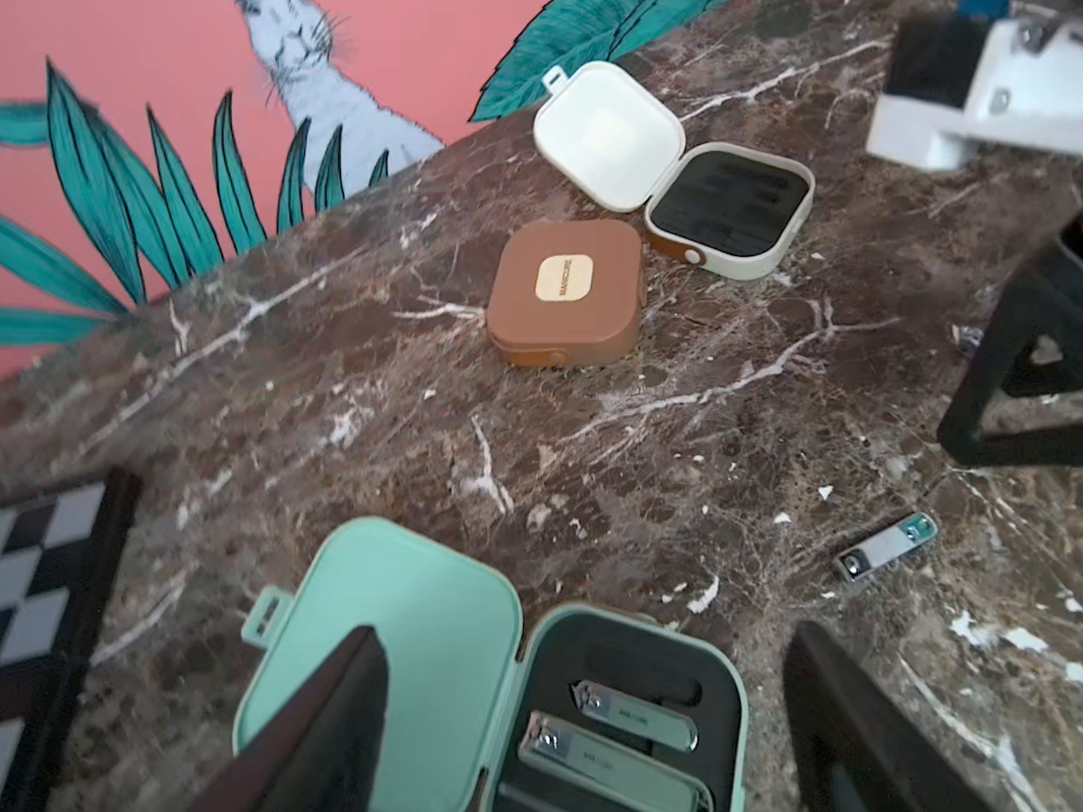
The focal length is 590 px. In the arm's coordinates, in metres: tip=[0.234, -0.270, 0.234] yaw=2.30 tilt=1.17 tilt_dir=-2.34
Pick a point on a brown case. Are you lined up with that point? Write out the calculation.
Brown case: pixel (569, 293)
Going straight down, the gripper lands at: (661, 772)
Offset right in the picture: about -0.040 m
Offset up in the picture: about 0.253 m
Picture right, in the arm's axes = (cos(yaw), sin(yaw)) = (cos(2.30), sin(2.30)) = (-0.666, 0.746)
Picture up, in the arm's axes = (-sin(yaw), cos(yaw)) = (-0.746, -0.666)
Move = offset right * picture right + offset up * picture up = -0.040 * (-0.666, 0.746) + 0.253 * (-0.746, -0.666) = (-0.162, -0.198) m
Goal = tip + move = (0.234, -0.270) + (-0.162, -0.198) = (0.072, -0.468) m
Length of the move = sqrt((-0.162)^2 + (-0.198)^2) = 0.256 m
Lined up (within 0.02 m)? 0.256 >= 0.02, so no
